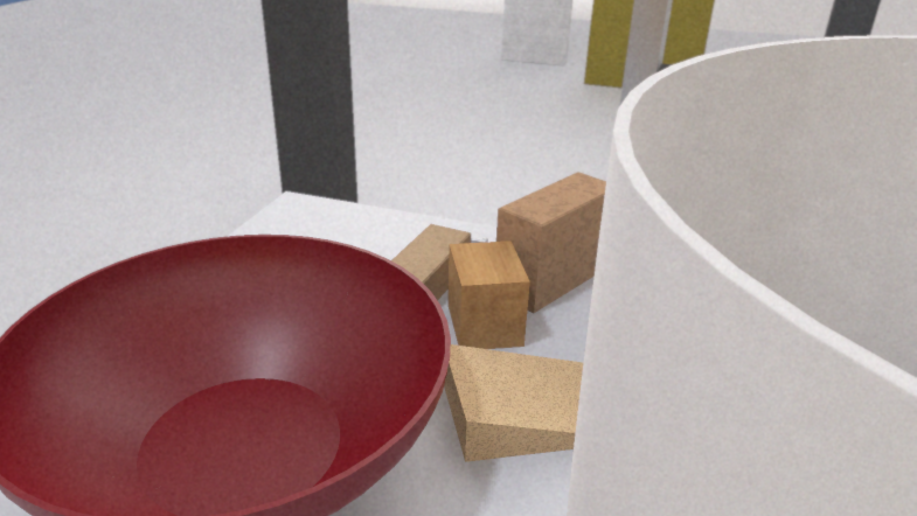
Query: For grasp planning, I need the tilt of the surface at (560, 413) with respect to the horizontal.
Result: 16 deg
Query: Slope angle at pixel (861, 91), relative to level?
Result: 90 deg
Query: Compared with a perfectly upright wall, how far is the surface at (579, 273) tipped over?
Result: 0 deg
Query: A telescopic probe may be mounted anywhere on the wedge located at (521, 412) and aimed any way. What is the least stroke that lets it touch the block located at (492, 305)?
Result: 0.019m
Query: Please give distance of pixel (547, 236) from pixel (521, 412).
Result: 0.096m
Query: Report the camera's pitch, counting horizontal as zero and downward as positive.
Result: 30 deg
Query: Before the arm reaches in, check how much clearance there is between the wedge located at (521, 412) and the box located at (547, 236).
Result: 0.043m
